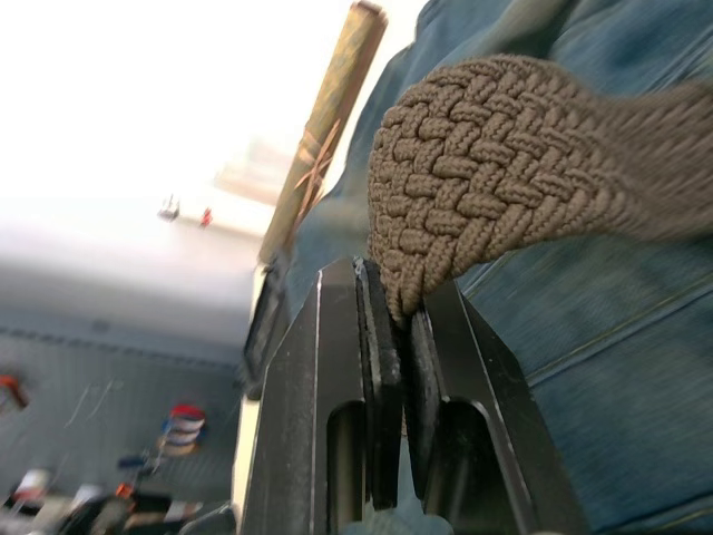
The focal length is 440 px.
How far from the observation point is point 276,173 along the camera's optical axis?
2.302 ft

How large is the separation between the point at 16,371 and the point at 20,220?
1.034 ft

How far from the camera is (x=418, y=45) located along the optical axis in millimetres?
355

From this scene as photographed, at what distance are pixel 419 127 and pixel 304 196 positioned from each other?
568 mm

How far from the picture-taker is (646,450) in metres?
0.108

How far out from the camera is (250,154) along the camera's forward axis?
0.677 m

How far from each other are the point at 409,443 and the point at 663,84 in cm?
13.8

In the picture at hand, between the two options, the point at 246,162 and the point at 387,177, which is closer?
the point at 387,177

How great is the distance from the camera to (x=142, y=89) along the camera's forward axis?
0.662 metres

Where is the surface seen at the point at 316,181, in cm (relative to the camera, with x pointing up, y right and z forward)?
(11.1, -5.5, 61.5)

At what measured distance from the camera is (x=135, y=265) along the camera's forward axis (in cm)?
90.6

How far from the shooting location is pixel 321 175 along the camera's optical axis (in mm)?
610

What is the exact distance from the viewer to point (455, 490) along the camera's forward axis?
6.3cm

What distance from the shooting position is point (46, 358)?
86.2cm

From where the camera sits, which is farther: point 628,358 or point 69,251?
point 69,251

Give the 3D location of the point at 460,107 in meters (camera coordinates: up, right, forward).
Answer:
(0.025, 0.017, 0.071)

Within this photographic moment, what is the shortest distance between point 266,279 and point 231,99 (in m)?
0.291

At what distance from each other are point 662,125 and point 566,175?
0.118 feet

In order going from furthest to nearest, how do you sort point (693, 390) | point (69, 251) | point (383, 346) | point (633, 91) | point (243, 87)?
point (69, 251), point (243, 87), point (633, 91), point (693, 390), point (383, 346)

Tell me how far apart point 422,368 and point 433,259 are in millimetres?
17

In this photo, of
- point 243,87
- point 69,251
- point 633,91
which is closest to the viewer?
point 633,91

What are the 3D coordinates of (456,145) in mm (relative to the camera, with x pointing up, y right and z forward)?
(18, 16, 69)

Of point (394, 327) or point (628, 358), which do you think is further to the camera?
point (628, 358)
